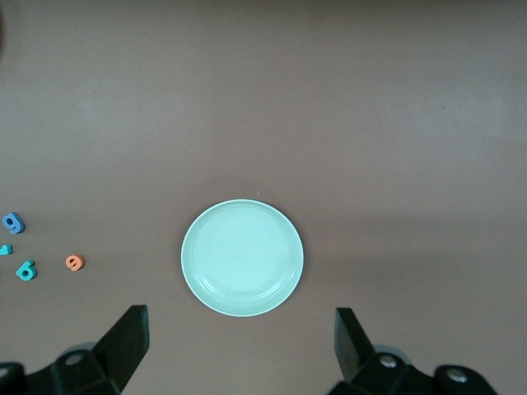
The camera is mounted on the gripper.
**Question:** Tell me the sideways distance I'd have to cover to line up with the blue plate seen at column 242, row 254.
a: 0.025 m to the left b: 0.025 m to the right
**Answer:** a

**Question:** how far forward must the claw go to be level with the blue plate
a: 0.218 m b: 0.129 m c: 0.367 m d: 0.076 m
**Answer:** c

